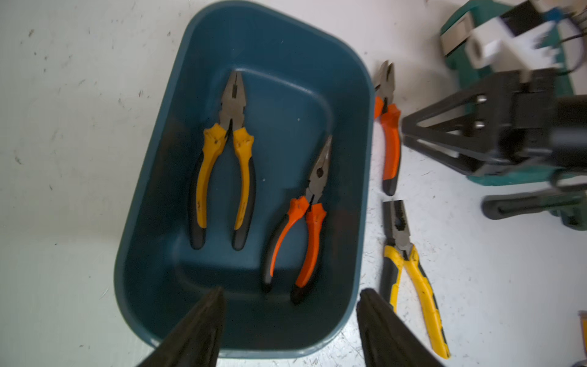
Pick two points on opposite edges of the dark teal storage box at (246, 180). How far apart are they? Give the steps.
Physical span: about 16.4 cm
Opposite edges: (143, 164), (366, 200)
Span in pixels = sqrt((366 - 143)^2 + (200 - 164)^2) = 226 px
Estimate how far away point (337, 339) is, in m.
0.21
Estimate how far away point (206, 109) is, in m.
0.21
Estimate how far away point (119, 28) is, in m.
0.20
